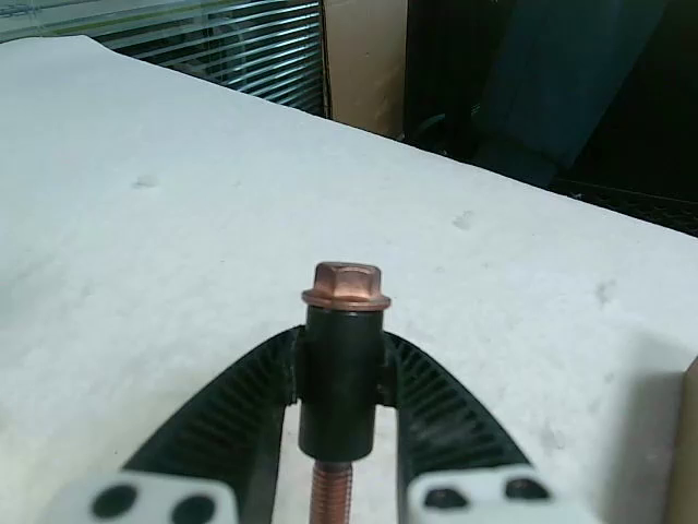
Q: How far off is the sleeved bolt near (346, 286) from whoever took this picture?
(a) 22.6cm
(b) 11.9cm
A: b
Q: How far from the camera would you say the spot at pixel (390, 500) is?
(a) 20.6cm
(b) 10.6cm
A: a
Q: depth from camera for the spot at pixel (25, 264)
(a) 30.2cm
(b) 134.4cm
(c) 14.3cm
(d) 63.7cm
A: a
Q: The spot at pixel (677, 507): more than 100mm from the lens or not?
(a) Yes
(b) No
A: a
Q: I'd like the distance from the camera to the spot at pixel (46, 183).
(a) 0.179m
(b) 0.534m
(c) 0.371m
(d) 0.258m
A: c
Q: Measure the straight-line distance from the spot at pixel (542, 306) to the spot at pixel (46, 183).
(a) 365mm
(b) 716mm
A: a
